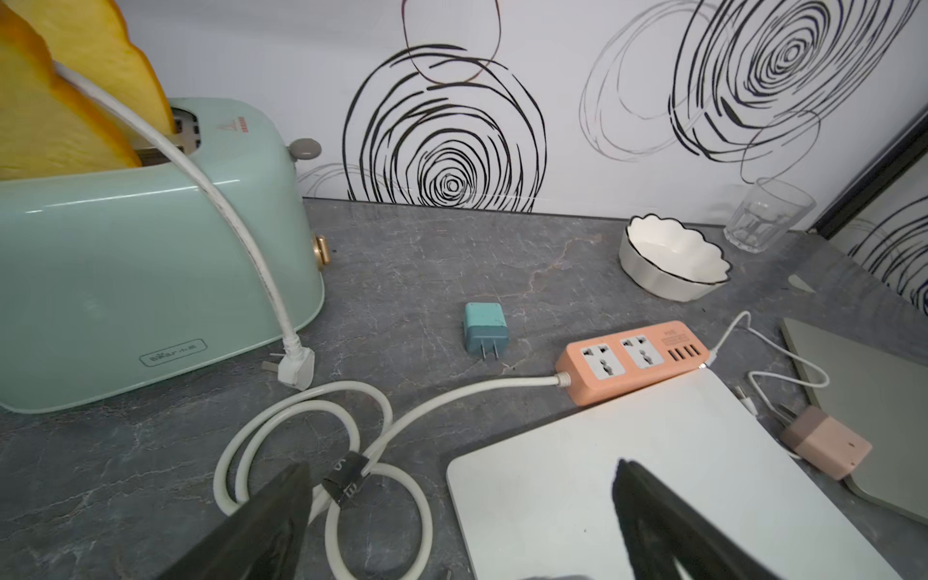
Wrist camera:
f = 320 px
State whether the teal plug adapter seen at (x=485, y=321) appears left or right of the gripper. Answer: right
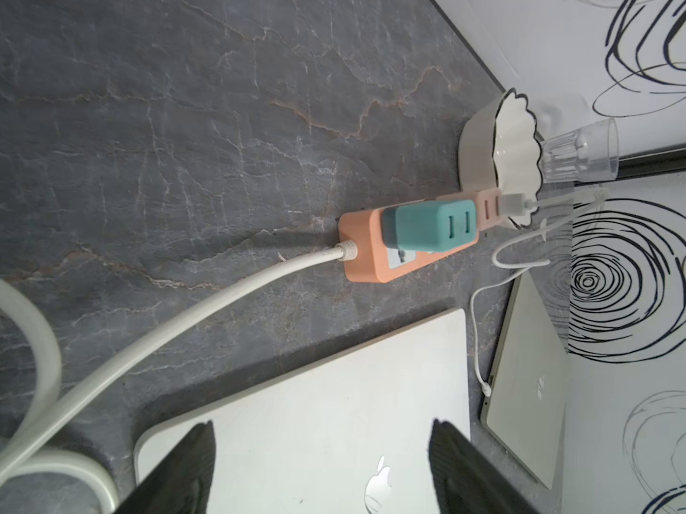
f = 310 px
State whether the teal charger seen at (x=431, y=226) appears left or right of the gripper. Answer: right
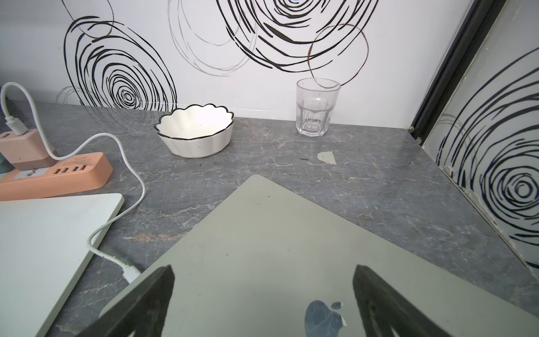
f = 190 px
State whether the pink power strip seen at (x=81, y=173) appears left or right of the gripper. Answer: left
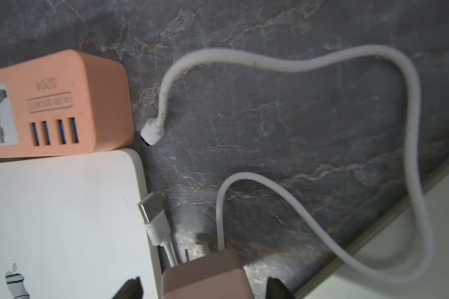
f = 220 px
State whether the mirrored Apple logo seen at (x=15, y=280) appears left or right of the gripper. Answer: left
